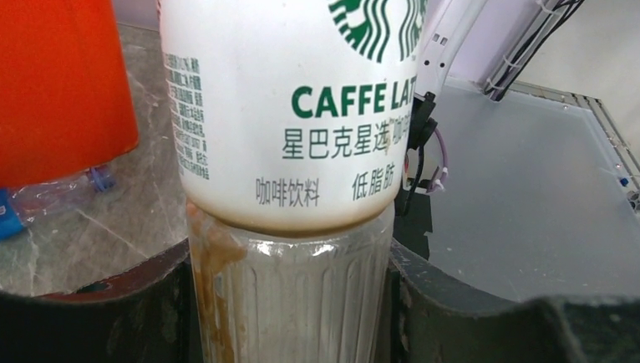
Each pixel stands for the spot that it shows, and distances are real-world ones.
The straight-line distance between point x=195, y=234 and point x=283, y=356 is 3.5 centimetres.
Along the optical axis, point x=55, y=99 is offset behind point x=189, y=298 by 28.3 centimetres.
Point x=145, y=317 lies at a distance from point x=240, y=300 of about 1.9 centimetres.
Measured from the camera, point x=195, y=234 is 8.2 centimetres away.
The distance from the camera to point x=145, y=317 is 6.8 centimetres.
